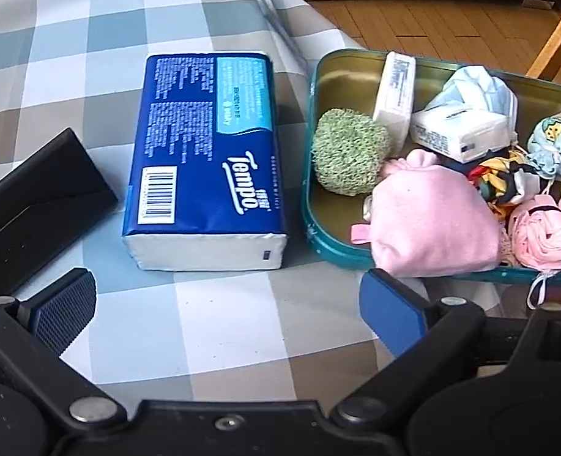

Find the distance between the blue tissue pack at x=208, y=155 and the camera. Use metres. 0.279
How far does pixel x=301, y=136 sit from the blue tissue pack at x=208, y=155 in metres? 0.115
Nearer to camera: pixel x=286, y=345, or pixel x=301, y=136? pixel x=286, y=345
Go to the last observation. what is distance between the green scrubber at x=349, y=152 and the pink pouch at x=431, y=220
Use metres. 0.087
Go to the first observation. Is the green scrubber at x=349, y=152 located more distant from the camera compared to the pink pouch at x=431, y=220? Yes
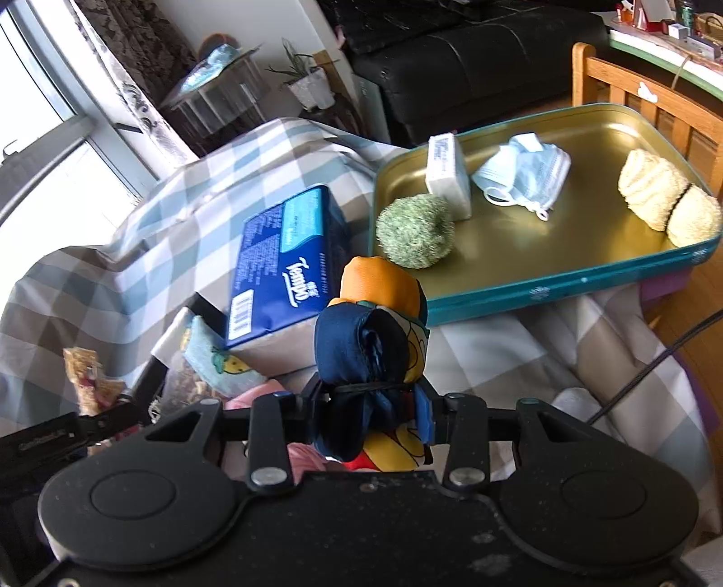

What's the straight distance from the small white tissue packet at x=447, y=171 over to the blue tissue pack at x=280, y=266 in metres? 0.155
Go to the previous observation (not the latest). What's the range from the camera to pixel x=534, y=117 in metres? 0.397
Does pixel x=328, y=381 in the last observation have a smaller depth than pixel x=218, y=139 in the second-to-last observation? Yes
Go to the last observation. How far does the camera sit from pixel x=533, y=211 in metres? 0.261
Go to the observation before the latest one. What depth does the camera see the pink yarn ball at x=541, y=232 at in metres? 0.281
